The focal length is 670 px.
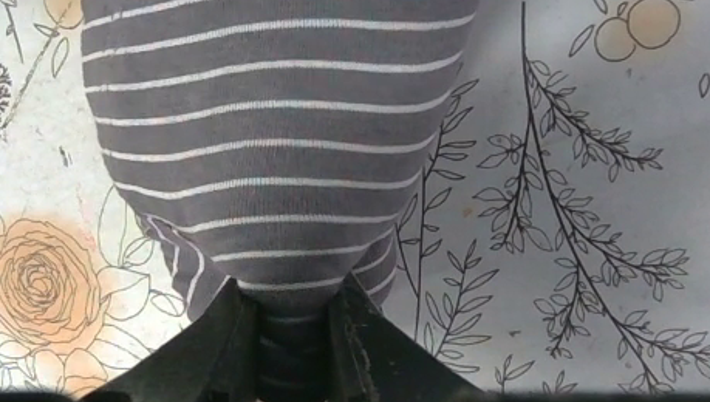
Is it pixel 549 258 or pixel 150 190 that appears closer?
pixel 150 190

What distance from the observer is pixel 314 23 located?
10.8 centimetres

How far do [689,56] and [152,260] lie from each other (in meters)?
0.13

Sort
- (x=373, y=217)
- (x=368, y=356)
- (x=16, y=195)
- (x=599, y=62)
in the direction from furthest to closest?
(x=16, y=195), (x=599, y=62), (x=373, y=217), (x=368, y=356)

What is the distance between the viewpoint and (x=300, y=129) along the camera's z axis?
0.11 metres

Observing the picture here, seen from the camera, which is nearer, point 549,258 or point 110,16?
point 110,16

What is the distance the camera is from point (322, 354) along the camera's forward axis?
0.13 meters

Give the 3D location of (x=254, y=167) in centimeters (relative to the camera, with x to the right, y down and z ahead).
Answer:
(-1.8, -0.6, 11.5)

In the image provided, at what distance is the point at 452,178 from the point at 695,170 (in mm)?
49

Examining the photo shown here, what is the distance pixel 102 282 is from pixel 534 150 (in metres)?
0.12

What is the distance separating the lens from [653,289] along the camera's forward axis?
14.9 centimetres

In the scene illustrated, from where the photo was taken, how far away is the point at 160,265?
172 mm

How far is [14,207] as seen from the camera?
17.8 cm

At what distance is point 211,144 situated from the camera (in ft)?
0.39

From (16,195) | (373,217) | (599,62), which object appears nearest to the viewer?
(373,217)

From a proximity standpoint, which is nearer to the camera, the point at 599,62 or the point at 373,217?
the point at 373,217

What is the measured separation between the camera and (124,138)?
129 mm

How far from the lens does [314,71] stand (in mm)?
109

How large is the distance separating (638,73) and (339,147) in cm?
6.8

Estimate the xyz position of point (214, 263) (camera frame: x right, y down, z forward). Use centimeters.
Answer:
(-2.7, 1.2, 12.7)

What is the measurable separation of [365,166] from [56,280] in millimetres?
110

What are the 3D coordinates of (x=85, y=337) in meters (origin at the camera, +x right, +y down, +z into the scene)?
(-0.076, 0.038, 0.181)

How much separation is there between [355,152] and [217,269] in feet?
0.13
